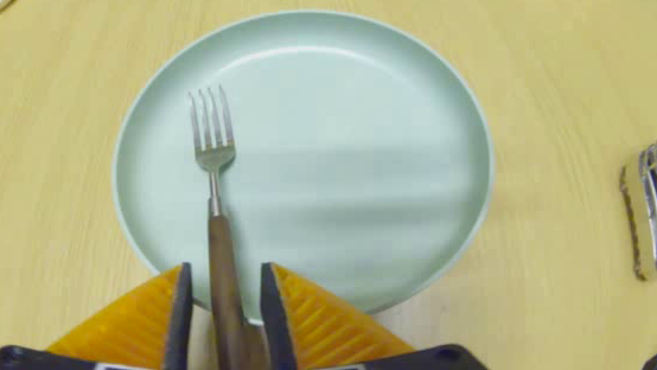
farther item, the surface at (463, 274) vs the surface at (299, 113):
The surface at (299, 113)
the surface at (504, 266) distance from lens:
7.8 in
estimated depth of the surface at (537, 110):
9.6 in
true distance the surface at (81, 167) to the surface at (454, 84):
10.0 in
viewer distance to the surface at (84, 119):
9.3 in
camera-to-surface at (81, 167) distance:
8.6 in
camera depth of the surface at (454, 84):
8.8 in
